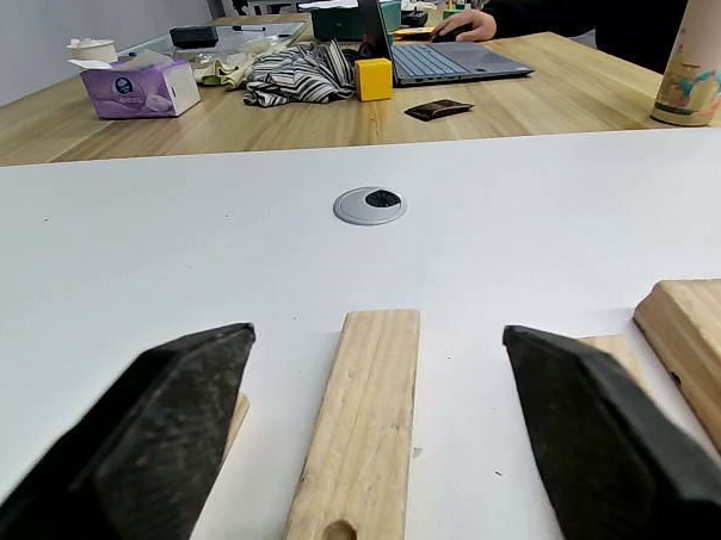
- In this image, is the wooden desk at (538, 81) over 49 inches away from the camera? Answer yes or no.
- No.
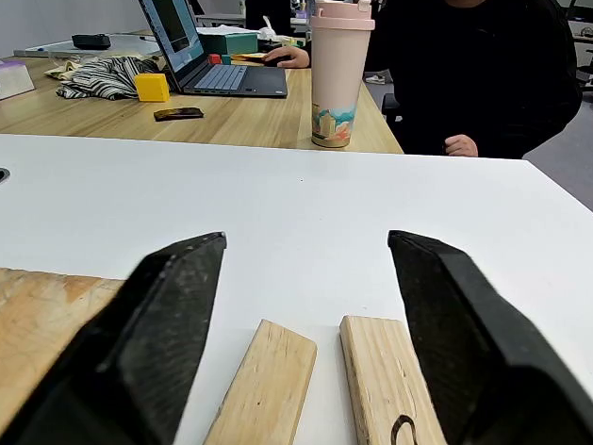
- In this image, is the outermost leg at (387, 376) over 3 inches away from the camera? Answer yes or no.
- Yes.
